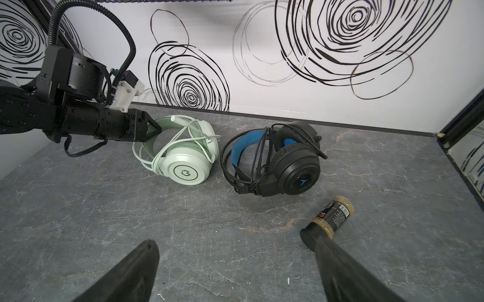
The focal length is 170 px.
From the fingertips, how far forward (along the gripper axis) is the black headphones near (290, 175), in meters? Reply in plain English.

In the gripper's forward direction, the gap from the tips to the black headphones near (290, 175) measures 0.192 m.

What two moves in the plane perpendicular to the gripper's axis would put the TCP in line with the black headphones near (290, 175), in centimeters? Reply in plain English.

The in-plane displacement from the gripper axis to the black headphones near (290, 175) amounts to 10.0 cm to the right and 9.0 cm down.

